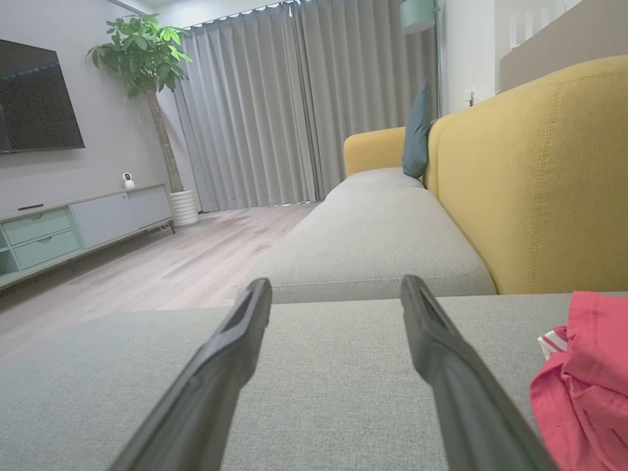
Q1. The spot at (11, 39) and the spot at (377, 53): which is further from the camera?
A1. The spot at (377, 53).

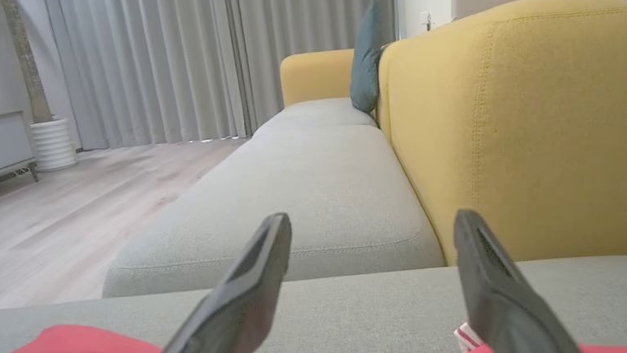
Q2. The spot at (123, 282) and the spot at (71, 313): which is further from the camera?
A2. The spot at (123, 282).

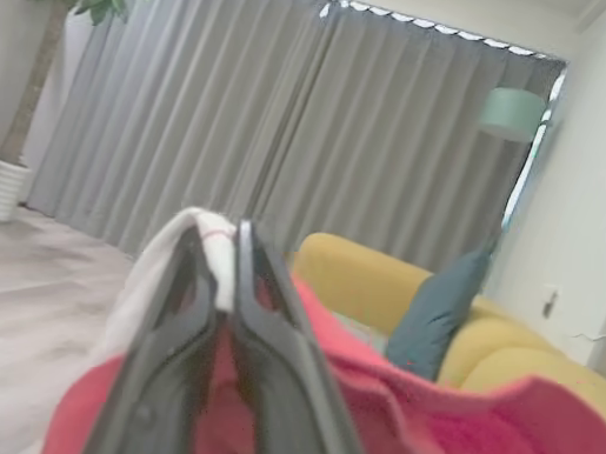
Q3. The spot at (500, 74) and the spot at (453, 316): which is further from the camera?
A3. The spot at (500, 74).

